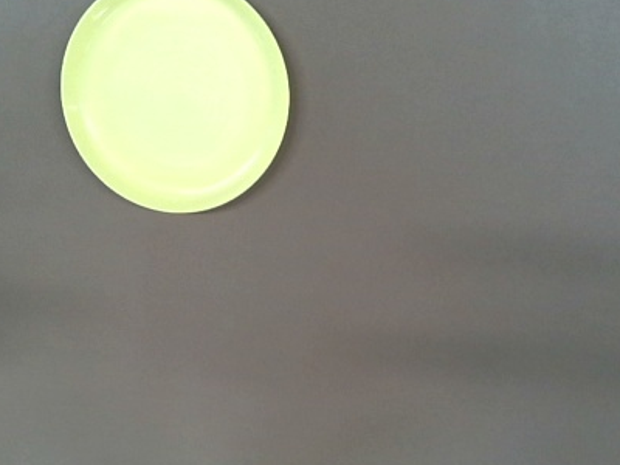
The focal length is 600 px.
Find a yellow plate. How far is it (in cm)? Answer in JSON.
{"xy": [175, 92], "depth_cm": 49.0}
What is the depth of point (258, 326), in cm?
56.5
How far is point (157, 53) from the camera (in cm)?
47.9
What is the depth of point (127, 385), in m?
0.60
